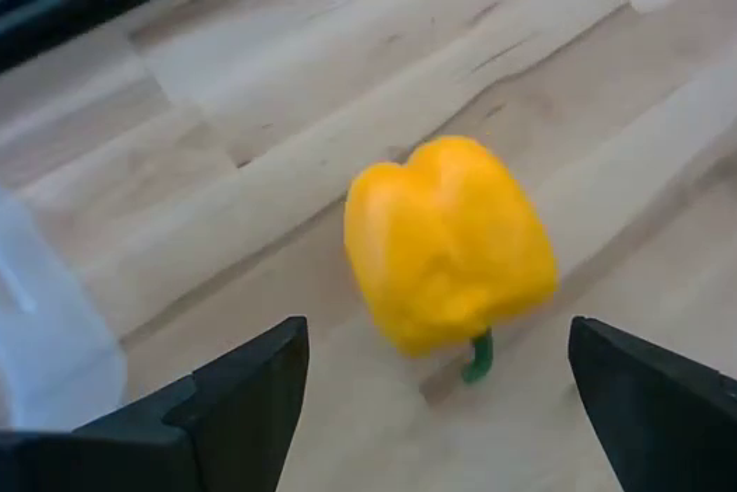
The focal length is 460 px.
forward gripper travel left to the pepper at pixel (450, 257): 2 in
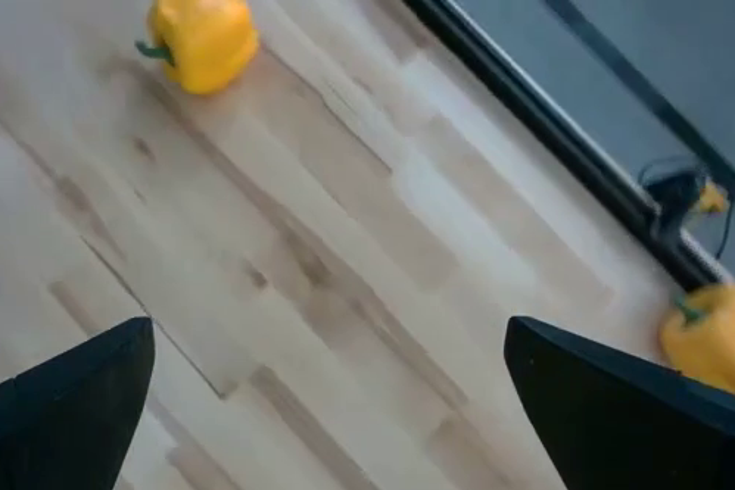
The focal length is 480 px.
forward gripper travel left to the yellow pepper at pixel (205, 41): 12 in
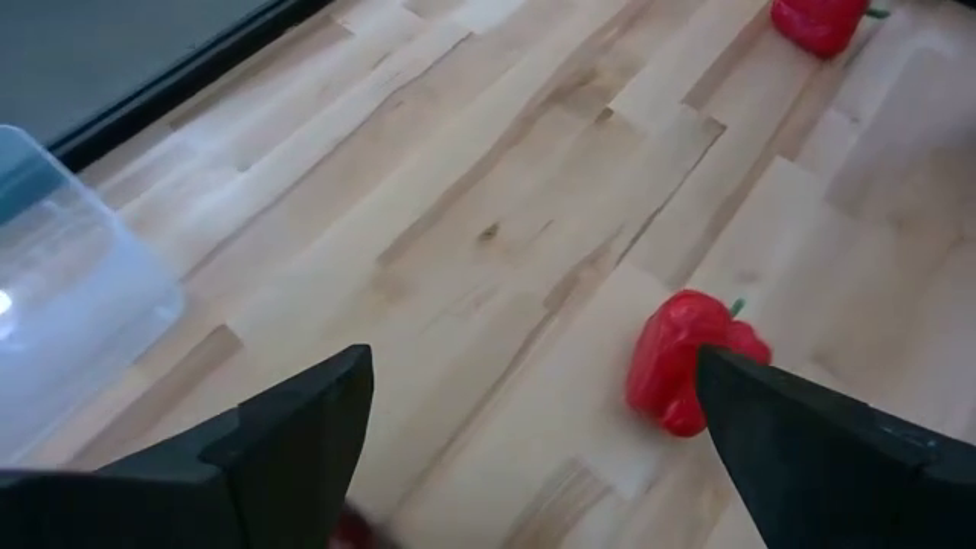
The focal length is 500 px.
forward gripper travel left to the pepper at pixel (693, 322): 5 in
